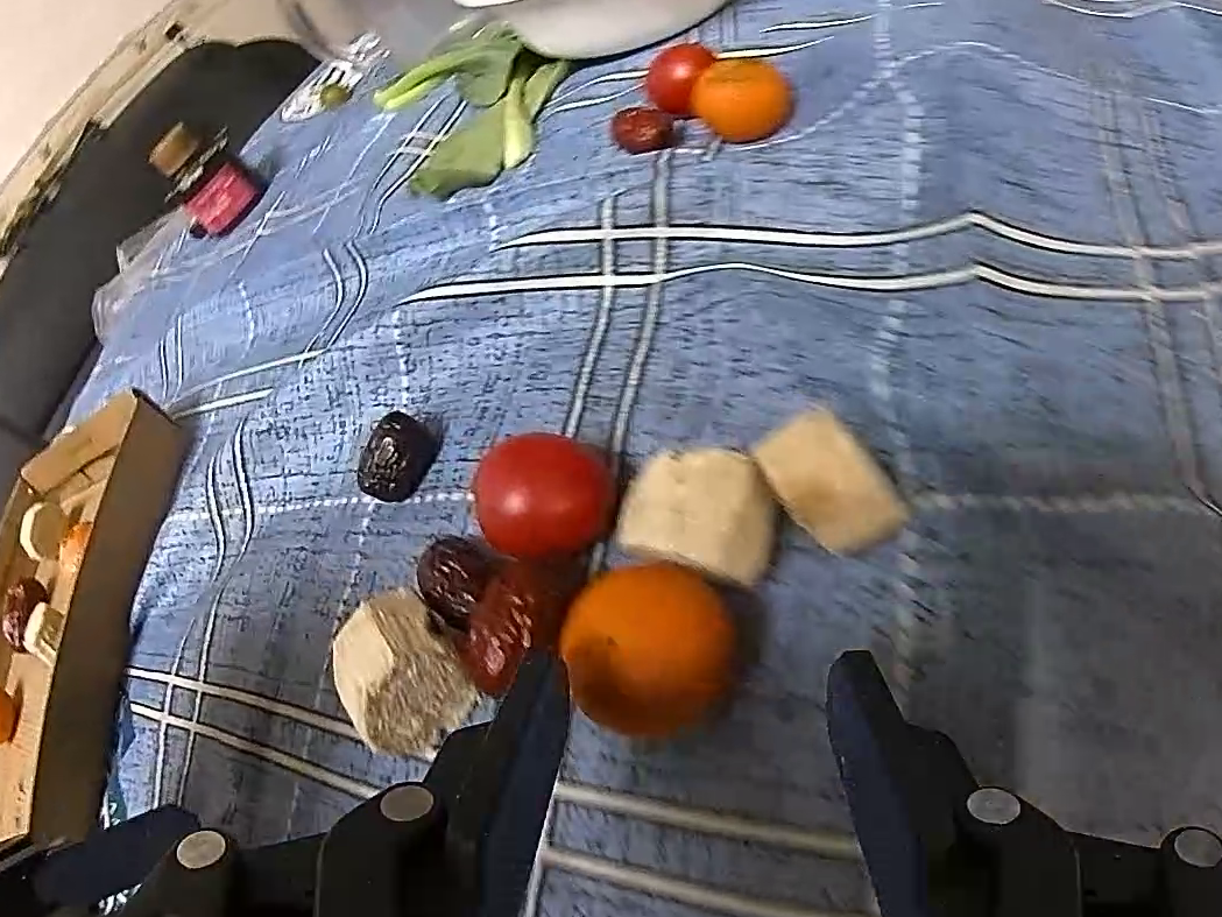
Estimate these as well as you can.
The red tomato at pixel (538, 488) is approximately 1.3 inches in width.
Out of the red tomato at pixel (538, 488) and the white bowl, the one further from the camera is the white bowl.
